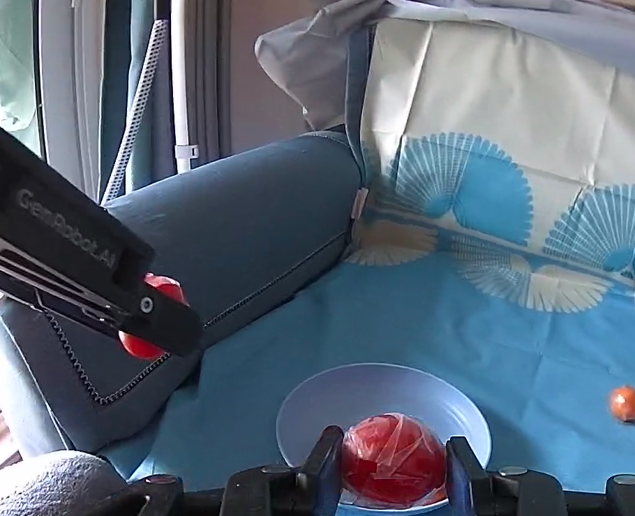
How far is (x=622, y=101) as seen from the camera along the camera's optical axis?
68.4cm

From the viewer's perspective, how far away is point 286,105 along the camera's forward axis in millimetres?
1198

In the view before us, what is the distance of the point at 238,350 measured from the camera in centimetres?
60.1

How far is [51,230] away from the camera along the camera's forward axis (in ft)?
0.312

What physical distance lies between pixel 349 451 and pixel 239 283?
1.700ft

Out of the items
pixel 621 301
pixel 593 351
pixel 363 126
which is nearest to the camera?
pixel 593 351

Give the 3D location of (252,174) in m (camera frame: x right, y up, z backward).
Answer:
(-0.091, 0.116, -0.723)

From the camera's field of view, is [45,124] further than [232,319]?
Yes

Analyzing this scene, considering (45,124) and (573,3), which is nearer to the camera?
(573,3)

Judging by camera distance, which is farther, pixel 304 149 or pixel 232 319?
pixel 304 149

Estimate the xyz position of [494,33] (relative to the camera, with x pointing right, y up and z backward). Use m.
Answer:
(0.271, 0.373, -0.763)

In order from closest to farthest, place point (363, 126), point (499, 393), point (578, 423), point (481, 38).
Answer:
point (578, 423)
point (499, 393)
point (481, 38)
point (363, 126)

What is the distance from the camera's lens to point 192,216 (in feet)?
1.967

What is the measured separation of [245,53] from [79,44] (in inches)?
16.24

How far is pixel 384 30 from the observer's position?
85.0 centimetres

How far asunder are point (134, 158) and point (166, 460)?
0.771 metres

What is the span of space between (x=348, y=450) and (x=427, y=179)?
0.768 m

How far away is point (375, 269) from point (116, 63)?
72.6cm

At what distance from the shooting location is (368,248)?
2.969 feet

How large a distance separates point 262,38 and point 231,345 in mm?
581

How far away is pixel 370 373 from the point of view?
54.0 cm

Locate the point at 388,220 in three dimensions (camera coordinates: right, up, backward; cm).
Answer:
(12.1, 6.4, -89.7)

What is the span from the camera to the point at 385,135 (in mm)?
879
